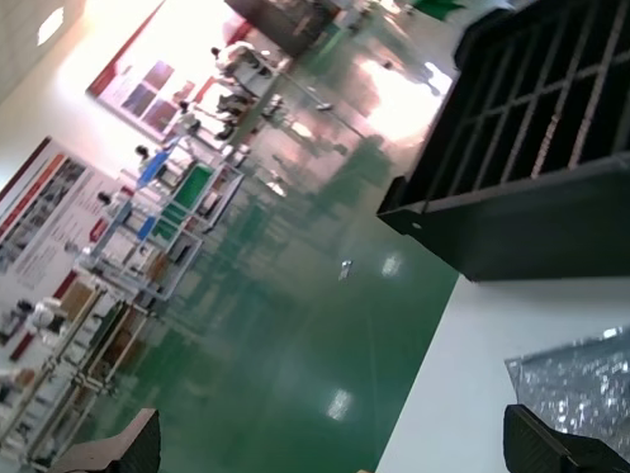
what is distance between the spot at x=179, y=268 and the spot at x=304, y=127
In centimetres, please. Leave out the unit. 243.5
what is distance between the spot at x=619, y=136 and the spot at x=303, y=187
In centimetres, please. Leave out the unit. 450.1
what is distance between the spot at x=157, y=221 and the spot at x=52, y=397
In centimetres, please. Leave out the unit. 238.8
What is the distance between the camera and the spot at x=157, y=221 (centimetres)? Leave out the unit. 629.8
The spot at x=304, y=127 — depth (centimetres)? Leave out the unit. 566.4
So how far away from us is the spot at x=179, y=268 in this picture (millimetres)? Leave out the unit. 6410
